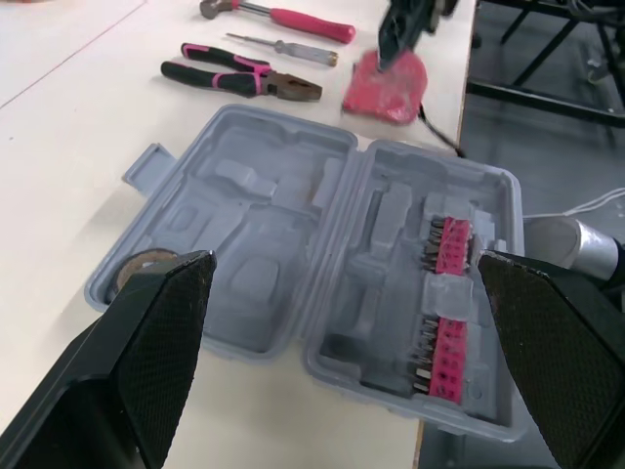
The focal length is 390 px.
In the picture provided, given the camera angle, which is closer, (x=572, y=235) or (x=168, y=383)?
(x=168, y=383)

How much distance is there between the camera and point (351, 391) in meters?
0.190

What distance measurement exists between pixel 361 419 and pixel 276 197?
0.155 meters

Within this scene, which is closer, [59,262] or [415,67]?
[59,262]

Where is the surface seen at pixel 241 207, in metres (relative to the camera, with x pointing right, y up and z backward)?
(-0.050, 0.018, -0.271)

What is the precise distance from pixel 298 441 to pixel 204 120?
0.264 meters

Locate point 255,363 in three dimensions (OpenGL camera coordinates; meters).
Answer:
(-0.030, -0.069, -0.202)

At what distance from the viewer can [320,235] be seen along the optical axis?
25.0 centimetres

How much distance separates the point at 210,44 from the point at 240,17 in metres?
0.072

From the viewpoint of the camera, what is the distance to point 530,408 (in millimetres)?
78

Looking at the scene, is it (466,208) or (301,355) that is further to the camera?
(466,208)

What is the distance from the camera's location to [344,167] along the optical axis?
291 millimetres

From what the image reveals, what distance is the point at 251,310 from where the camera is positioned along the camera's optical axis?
22.5 centimetres

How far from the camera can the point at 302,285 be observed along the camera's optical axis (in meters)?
0.230

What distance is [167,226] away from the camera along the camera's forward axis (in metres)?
0.256

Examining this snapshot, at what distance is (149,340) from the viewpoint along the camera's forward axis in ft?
0.211

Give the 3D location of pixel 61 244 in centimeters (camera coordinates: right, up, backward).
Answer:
(-16.5, -0.8, -24.9)

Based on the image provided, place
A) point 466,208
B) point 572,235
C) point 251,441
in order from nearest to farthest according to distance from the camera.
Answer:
point 251,441
point 466,208
point 572,235

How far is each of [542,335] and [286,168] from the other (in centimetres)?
24.6

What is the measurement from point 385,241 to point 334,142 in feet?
0.336

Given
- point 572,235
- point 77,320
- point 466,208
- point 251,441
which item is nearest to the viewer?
point 251,441

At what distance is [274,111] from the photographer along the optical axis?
1.055 feet

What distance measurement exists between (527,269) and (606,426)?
0.103 ft
